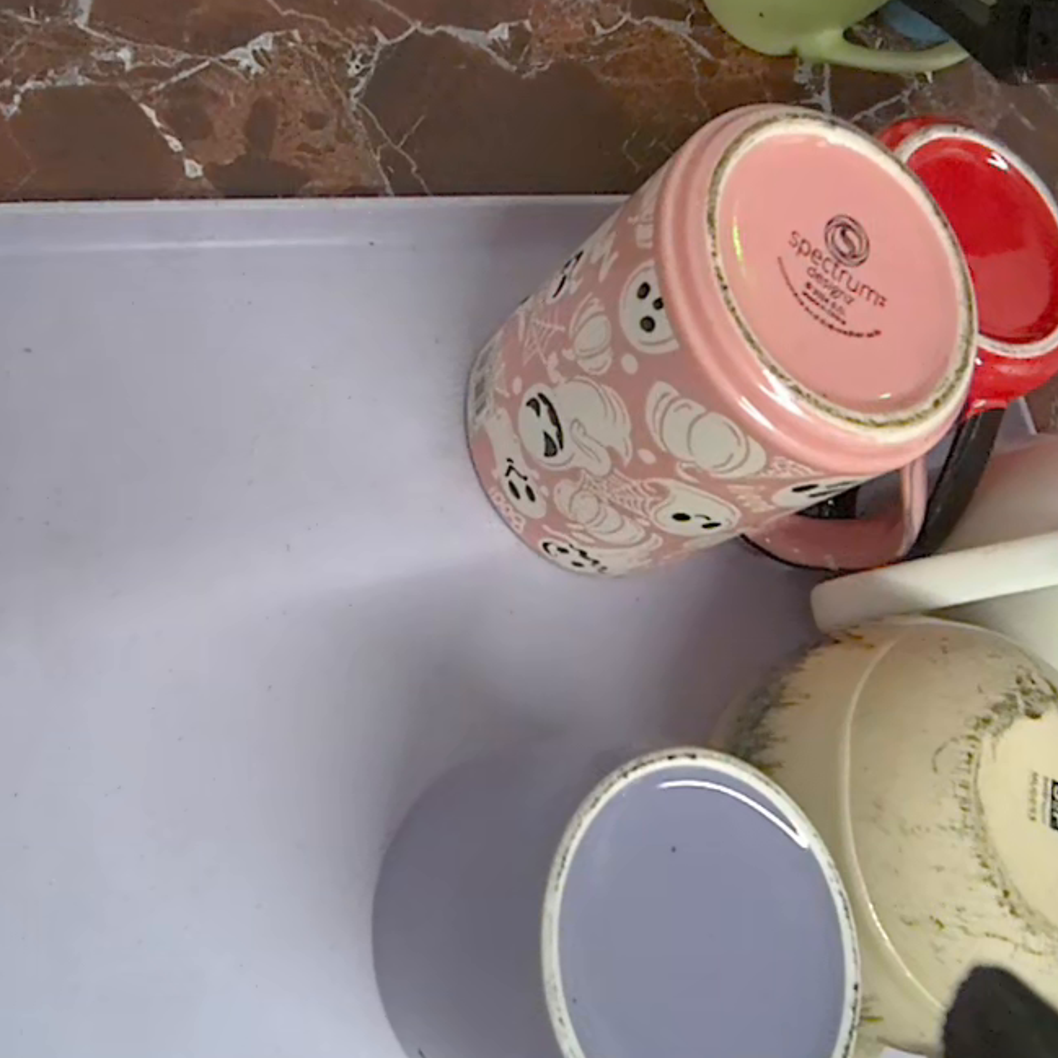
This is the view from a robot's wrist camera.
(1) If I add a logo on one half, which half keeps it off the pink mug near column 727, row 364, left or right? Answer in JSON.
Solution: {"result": "left"}
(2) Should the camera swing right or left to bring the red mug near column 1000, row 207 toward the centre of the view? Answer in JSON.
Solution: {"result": "right"}
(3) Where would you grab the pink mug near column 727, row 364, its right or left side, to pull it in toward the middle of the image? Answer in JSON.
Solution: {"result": "left"}
